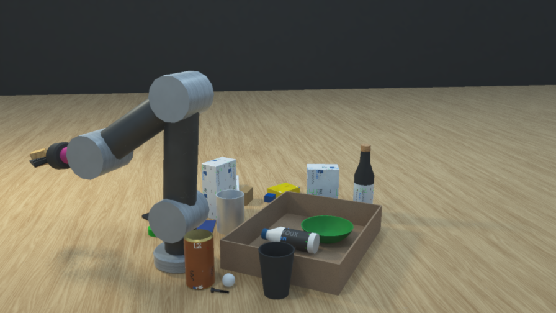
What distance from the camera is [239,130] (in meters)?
2.778

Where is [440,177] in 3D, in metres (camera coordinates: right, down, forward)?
(0.633, 0.081, 1.946)

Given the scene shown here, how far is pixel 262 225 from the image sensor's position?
1411 millimetres

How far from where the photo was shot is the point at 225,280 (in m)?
1.122

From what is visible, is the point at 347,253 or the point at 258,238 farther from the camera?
the point at 258,238

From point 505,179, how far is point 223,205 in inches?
45.39

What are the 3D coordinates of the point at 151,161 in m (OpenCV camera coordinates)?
(-0.544, 0.023, 2.144)

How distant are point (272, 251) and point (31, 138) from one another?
1.920 metres

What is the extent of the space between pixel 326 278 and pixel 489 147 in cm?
163.0

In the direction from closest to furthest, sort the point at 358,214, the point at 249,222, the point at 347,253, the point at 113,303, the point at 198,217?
1. the point at 113,303
2. the point at 347,253
3. the point at 198,217
4. the point at 249,222
5. the point at 358,214

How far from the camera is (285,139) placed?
8.407 ft

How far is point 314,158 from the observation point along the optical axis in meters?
2.214

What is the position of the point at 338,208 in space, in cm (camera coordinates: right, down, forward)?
(18.0, 15.6, 148.8)

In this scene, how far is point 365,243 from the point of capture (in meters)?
1.293

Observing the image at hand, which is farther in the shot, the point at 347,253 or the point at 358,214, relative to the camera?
the point at 358,214

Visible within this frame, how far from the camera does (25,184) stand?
1.837 meters

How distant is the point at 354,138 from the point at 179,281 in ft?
5.251

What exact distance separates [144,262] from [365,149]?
689mm

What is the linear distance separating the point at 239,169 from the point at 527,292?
3.900ft

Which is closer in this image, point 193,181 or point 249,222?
point 193,181

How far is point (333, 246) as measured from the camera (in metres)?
1.333

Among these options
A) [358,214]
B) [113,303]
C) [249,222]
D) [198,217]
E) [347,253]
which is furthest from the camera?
[358,214]

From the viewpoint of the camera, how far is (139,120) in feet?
3.681
